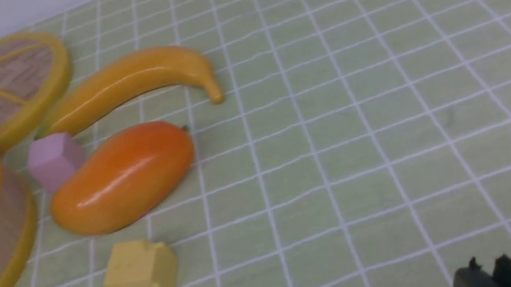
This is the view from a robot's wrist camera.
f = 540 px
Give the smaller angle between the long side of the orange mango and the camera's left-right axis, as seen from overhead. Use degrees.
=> 37
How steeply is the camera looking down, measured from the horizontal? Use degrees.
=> 43
